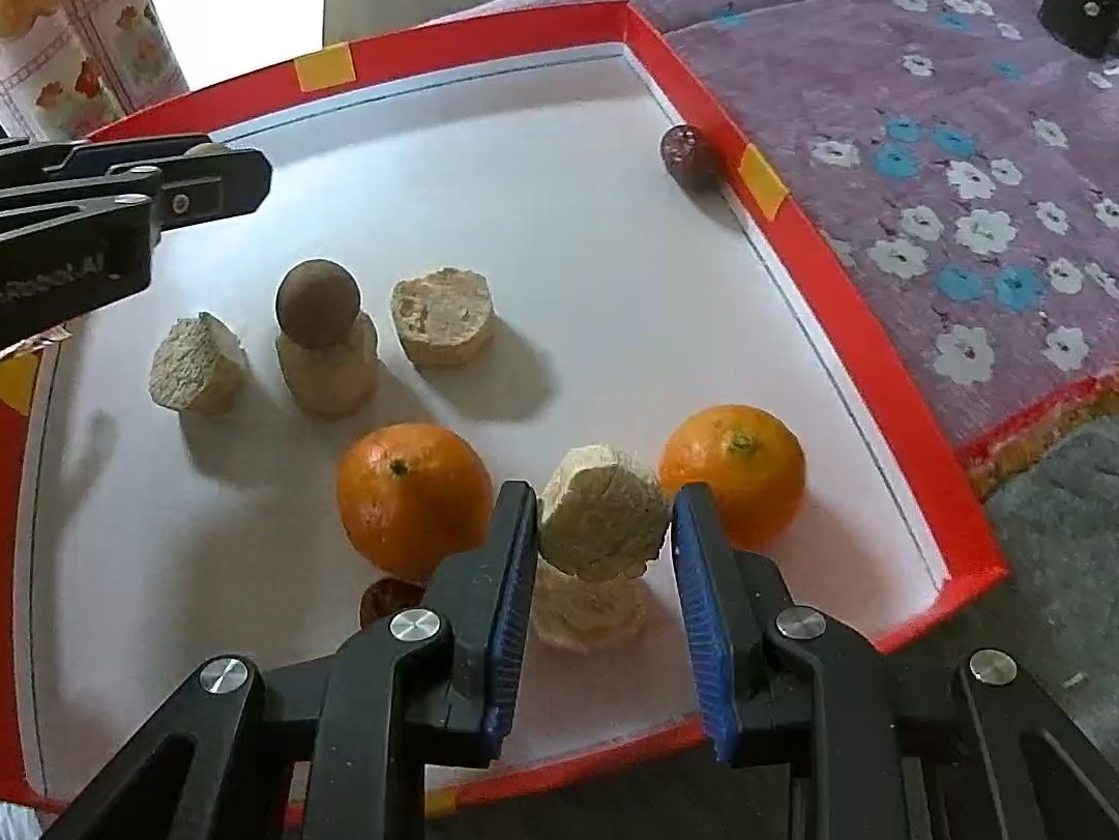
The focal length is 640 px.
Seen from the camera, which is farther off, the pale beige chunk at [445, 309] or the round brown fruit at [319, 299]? the pale beige chunk
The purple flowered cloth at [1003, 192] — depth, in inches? 9.1 inches
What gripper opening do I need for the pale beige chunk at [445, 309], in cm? 2.7 centimetres
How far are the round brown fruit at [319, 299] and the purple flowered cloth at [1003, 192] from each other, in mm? 264 millimetres
